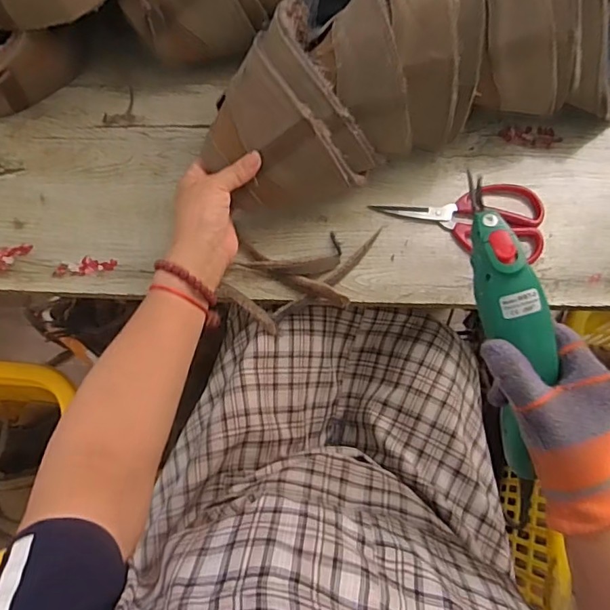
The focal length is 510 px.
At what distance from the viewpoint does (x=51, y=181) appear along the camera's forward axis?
58.4cm

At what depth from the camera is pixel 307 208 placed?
1.853ft

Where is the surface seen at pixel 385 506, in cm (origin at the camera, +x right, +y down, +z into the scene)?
(7.4, 18.5, 46.3)

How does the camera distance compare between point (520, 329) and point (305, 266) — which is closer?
point (520, 329)

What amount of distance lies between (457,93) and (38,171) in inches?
18.58

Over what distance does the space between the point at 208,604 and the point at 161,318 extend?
0.235m

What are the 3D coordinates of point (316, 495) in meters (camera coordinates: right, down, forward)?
(0.010, 0.171, 0.456)

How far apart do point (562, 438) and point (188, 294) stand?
0.306m

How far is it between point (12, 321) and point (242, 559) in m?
1.039

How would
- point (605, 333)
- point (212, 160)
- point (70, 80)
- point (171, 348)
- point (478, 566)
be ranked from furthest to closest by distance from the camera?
point (605, 333), point (70, 80), point (212, 160), point (171, 348), point (478, 566)

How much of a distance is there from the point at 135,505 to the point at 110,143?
41.9cm

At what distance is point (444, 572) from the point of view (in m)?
0.336

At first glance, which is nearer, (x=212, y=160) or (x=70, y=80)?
(x=212, y=160)

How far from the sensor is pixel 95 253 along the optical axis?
21.99 inches

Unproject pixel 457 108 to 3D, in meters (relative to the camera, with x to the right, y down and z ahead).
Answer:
(0.157, -0.201, 0.518)

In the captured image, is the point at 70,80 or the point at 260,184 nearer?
the point at 260,184

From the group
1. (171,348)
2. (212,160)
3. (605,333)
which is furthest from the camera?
(605,333)

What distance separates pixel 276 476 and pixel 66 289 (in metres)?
0.302

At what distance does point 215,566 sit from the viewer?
0.914 ft

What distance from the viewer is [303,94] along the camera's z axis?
46.2 cm

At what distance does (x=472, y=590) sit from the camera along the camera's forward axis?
1.082 ft

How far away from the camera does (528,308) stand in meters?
0.339

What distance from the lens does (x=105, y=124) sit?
23.96 inches
